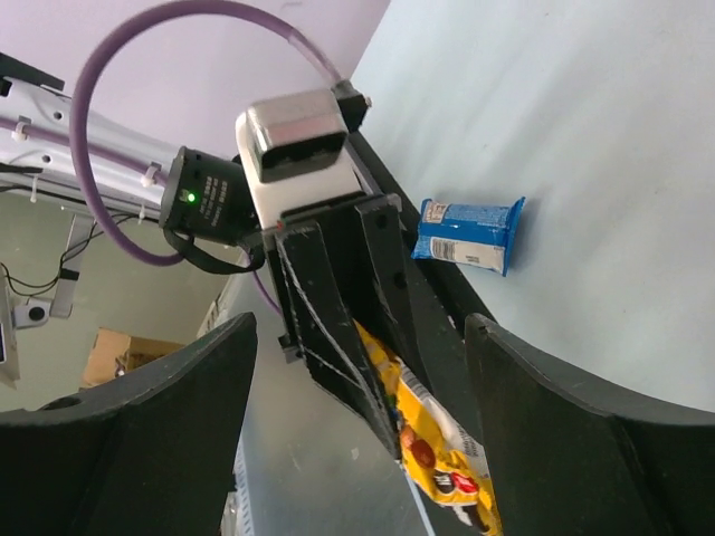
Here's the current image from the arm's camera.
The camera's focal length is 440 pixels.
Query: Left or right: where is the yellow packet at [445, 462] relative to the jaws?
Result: right
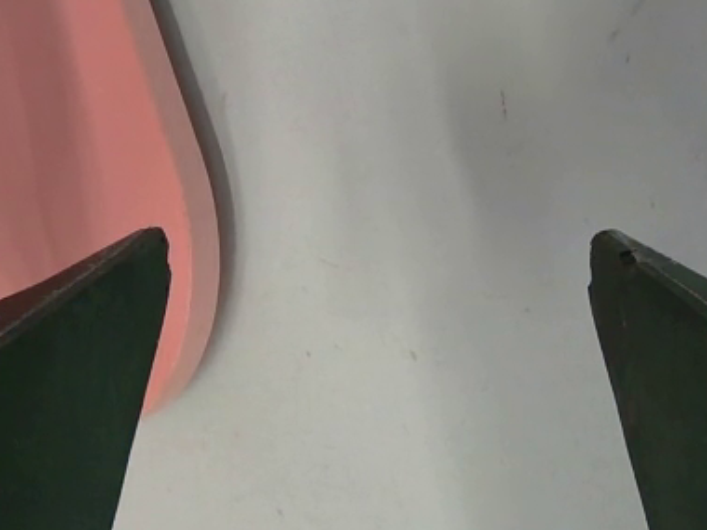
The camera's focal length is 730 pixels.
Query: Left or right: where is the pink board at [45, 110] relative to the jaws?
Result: left
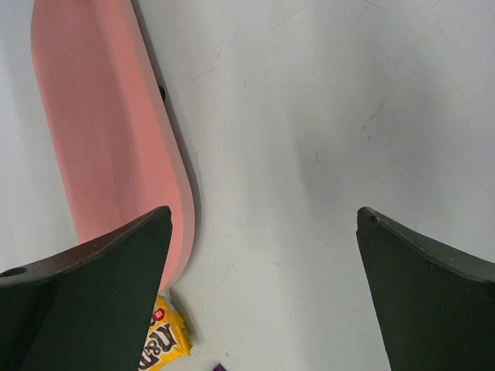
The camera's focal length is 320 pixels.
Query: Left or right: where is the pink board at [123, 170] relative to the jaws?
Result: left
